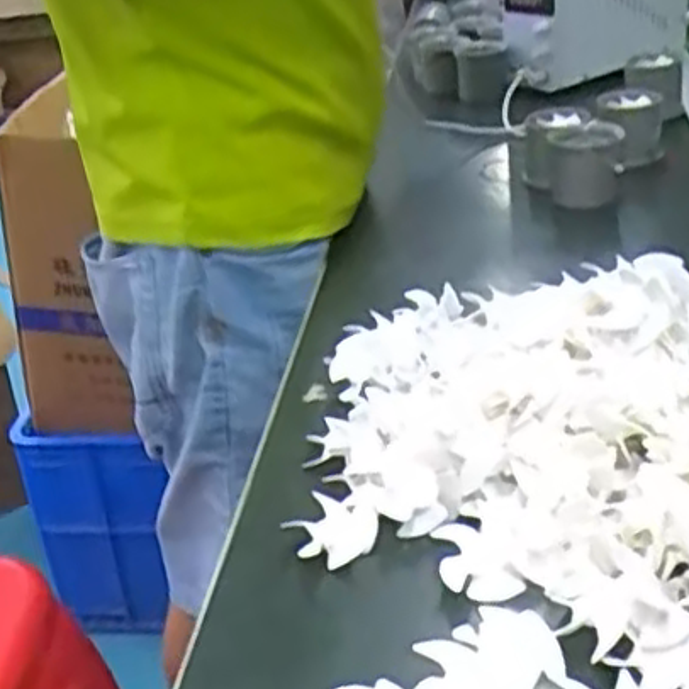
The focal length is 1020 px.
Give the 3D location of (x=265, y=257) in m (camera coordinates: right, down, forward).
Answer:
(-0.055, -0.061, 0.712)

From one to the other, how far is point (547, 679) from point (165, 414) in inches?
19.06

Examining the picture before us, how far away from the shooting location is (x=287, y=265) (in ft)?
2.345

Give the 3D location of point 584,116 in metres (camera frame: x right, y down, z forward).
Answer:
(0.193, -0.184, 0.841)

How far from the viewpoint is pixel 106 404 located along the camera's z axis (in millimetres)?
1263

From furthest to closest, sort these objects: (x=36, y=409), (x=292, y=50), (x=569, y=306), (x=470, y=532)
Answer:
1. (x=36, y=409)
2. (x=292, y=50)
3. (x=569, y=306)
4. (x=470, y=532)

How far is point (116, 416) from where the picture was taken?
127.6 cm

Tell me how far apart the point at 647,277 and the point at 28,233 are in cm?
81.1

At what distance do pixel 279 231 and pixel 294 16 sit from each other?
0.149 metres

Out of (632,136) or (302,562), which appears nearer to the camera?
(302,562)

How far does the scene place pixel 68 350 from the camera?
3.944 ft

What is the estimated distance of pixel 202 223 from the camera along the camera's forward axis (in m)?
0.700

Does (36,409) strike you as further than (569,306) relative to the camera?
Yes

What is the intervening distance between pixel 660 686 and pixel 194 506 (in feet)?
1.718

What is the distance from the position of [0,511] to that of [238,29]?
45.03 inches

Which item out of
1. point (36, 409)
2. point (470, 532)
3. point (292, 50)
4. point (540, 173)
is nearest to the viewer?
point (470, 532)

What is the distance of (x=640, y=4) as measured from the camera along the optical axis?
40.64 inches

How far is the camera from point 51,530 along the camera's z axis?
1387 millimetres

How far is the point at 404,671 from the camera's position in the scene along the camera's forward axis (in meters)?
0.383

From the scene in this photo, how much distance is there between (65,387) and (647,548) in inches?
37.92

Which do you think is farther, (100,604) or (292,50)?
(100,604)

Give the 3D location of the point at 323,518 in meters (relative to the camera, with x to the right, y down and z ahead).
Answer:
(-0.010, 0.080, 0.471)

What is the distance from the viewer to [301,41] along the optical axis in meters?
0.728
